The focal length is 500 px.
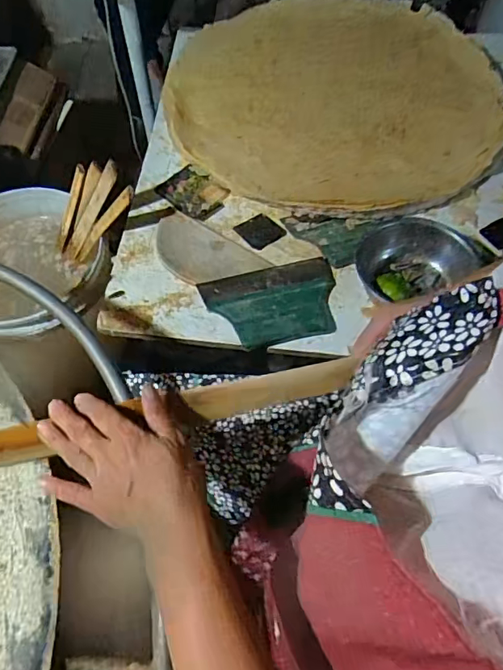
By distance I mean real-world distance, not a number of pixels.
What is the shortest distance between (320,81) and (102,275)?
0.57 meters

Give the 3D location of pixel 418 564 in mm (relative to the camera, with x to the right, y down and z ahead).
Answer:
(66, 92, 220)

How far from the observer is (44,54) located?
7.241 feet

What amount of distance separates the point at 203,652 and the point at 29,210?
80.1 centimetres

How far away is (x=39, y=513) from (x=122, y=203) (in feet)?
1.55

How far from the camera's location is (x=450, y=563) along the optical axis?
0.21 meters

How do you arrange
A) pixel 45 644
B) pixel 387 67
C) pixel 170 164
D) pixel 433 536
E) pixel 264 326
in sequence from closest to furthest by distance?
pixel 433 536, pixel 45 644, pixel 264 326, pixel 170 164, pixel 387 67

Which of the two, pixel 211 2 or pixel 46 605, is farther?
pixel 211 2

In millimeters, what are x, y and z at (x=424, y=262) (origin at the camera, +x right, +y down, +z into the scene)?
(257, -113, 778)

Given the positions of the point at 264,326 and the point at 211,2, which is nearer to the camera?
the point at 264,326

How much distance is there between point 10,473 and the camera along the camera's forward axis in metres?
0.45

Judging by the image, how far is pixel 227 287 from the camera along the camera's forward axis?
74.5 cm

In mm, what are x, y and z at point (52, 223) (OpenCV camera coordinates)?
(-382, -215, 914)

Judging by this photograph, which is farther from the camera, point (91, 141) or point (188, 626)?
point (91, 141)

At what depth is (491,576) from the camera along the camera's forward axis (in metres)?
0.20

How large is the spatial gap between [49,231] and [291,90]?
536 millimetres

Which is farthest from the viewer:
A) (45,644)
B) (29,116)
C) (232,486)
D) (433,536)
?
(29,116)

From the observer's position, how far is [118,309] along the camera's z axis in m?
0.72

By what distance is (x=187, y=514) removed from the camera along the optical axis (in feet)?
1.21

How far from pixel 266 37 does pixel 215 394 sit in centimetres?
86.1

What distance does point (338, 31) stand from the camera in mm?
1002

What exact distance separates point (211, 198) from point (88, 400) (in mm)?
503

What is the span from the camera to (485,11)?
1.84m
